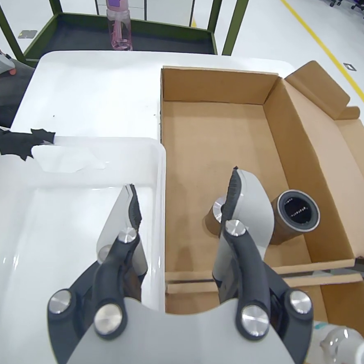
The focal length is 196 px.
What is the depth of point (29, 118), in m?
0.34
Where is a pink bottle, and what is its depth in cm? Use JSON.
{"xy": [118, 18], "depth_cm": 60.4}
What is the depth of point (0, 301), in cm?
21.0
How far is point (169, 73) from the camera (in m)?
0.33
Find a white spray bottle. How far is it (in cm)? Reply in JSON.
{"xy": [344, 354], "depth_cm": 13.2}
